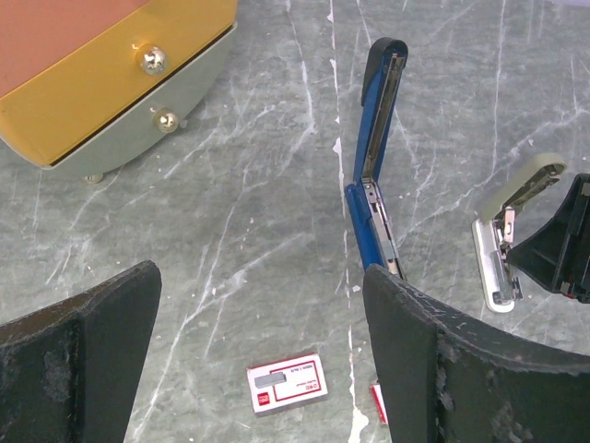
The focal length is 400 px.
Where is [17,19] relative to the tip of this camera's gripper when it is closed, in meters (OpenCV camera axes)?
(-0.135, -0.126, 0.055)

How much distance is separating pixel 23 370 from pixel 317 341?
344mm

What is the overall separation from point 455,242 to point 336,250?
14.1 centimetres

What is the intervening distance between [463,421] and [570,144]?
591mm

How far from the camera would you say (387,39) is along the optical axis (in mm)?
341

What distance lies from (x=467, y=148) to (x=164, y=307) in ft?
1.321

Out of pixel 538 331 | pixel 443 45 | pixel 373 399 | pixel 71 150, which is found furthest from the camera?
pixel 443 45

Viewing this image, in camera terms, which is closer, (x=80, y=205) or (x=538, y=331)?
(x=80, y=205)

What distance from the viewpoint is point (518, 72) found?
56.5 centimetres

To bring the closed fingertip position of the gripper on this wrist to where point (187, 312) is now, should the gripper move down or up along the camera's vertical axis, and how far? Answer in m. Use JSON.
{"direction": "down", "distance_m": 0.068}

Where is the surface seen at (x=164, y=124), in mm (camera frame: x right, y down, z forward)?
(-122, -91, 367)

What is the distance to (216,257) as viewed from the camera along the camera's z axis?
0.397 metres

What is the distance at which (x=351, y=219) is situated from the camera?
0.439 meters

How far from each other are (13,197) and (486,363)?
44.0cm

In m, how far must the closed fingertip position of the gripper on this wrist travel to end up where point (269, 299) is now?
0.253

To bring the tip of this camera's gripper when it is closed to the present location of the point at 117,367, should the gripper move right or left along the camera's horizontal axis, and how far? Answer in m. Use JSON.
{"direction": "left", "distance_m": 0.036}

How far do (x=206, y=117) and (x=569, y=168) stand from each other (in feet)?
1.519

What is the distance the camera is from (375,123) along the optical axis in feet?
1.245

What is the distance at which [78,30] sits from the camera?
0.780 feet

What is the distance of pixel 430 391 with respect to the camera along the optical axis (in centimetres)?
8.5

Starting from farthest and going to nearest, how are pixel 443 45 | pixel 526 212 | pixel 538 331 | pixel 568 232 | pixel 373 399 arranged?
1. pixel 443 45
2. pixel 526 212
3. pixel 538 331
4. pixel 373 399
5. pixel 568 232

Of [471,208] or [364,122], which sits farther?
[471,208]

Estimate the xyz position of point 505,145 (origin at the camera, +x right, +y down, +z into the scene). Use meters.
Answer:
(0.268, -0.097, 0.517)

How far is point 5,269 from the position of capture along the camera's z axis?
0.354m

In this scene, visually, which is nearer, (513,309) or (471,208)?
(513,309)

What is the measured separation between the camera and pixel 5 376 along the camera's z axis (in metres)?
0.062

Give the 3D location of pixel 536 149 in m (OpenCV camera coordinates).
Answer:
(0.312, -0.092, 0.525)
